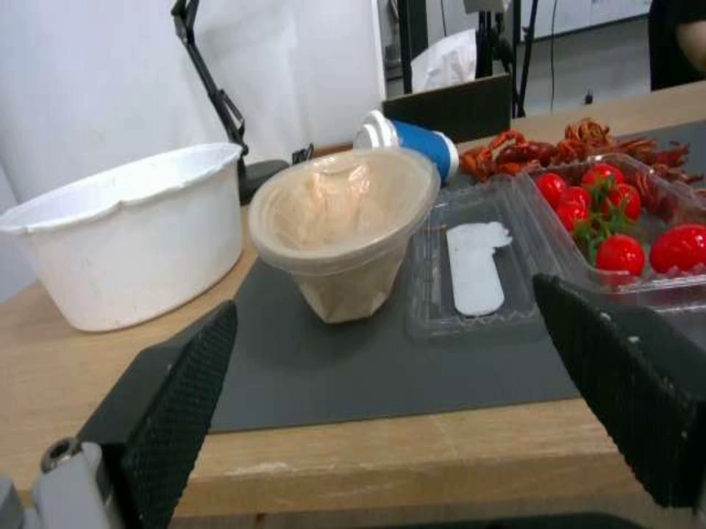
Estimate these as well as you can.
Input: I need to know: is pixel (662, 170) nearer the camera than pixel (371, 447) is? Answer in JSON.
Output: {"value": false}
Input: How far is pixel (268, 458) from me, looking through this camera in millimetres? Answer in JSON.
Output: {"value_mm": 193}
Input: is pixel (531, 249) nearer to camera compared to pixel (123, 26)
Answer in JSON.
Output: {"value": true}
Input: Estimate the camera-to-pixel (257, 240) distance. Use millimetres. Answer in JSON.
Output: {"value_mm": 239}
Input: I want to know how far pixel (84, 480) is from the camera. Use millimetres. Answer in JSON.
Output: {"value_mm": 61}
